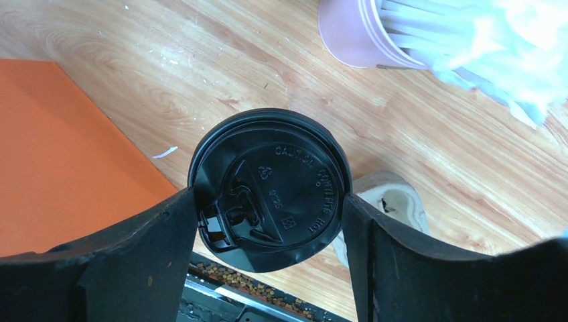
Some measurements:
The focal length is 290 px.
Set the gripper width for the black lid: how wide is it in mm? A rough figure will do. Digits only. 77
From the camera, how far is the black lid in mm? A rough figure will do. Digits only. 138
